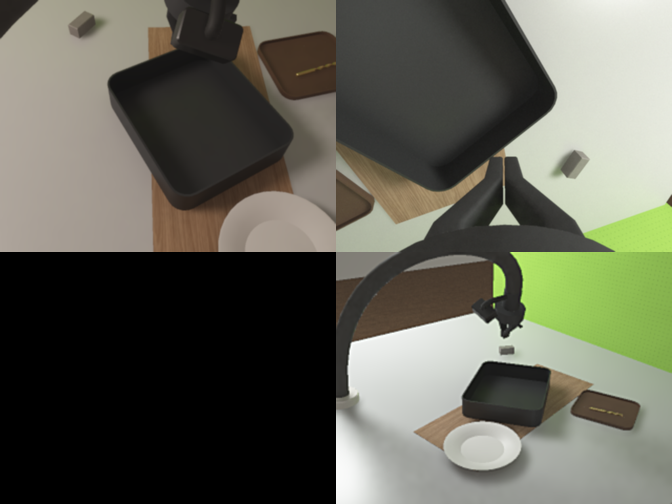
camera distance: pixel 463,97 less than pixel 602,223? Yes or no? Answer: yes
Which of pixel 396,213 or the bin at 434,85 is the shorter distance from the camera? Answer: Checking pixel 396,213 against the bin at 434,85, the one with less depth is the bin at 434,85.
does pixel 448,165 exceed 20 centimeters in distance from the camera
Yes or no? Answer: yes
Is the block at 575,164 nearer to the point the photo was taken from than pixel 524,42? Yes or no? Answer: no
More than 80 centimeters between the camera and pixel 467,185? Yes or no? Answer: no
